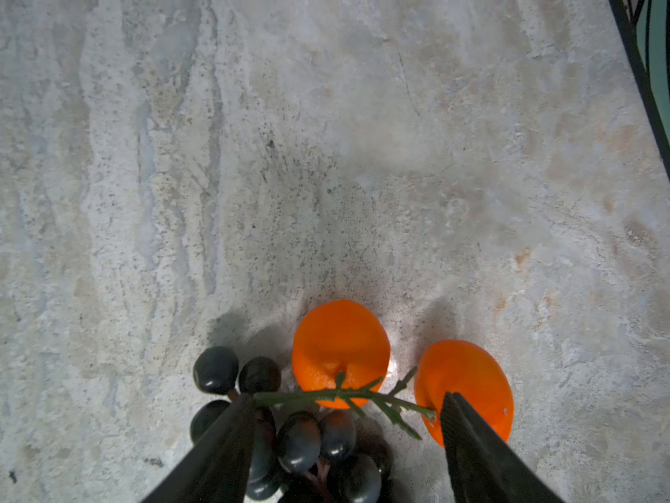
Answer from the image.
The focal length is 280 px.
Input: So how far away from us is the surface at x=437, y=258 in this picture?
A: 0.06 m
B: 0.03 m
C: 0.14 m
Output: C
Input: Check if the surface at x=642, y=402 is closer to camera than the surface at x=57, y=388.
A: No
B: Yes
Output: A
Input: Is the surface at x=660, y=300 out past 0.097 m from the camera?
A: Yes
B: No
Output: A
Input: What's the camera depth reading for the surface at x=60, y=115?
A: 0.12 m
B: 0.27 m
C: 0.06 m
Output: A
